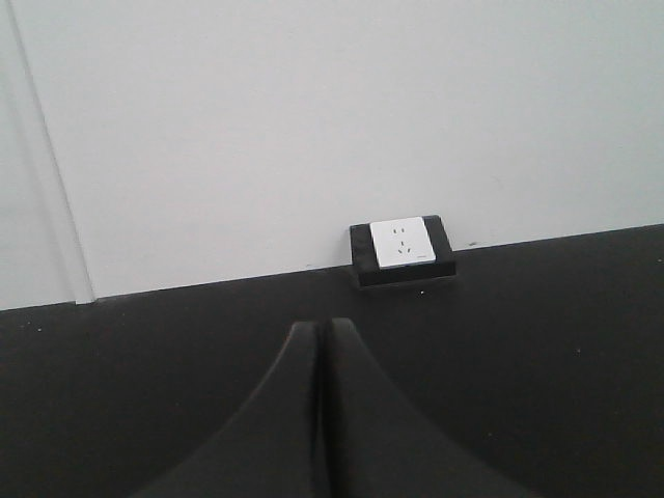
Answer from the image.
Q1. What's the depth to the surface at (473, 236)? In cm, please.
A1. about 84.8 cm

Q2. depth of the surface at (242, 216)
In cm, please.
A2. about 80.7 cm

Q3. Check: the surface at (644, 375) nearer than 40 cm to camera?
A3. nope

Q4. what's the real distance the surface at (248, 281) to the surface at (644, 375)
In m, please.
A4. about 0.541 m

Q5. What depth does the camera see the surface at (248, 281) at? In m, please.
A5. about 0.824 m

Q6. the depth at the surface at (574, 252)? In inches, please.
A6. about 31.3 in

